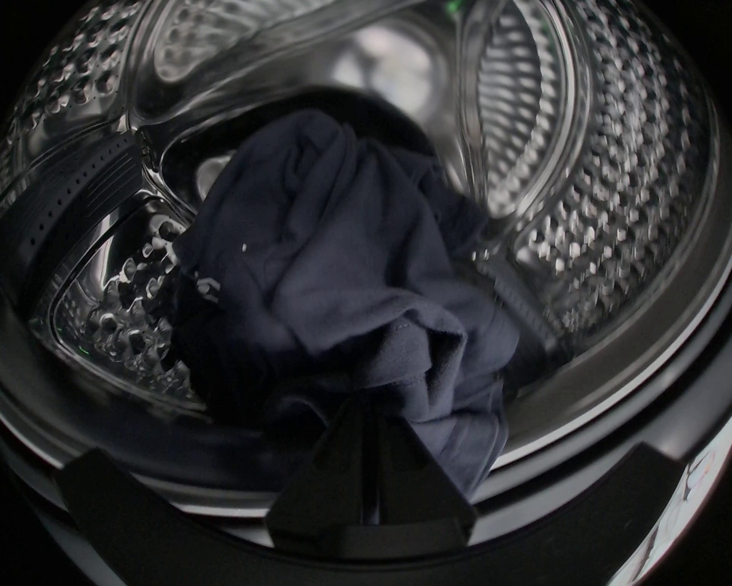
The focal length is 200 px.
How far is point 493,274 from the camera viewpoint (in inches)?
7.92

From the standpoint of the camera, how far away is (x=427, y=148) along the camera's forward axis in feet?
0.459

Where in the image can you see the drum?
[625,191]

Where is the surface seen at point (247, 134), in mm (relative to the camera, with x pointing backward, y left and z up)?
(-123, 100, 134)

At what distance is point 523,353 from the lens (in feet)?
0.528

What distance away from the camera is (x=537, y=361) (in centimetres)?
14.7

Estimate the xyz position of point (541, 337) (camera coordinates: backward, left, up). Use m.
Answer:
(-0.146, -0.168, -0.044)

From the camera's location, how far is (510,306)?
0.578 ft

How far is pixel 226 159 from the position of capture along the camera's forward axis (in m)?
0.139

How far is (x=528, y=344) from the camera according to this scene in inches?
6.17

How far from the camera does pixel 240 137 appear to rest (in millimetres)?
125
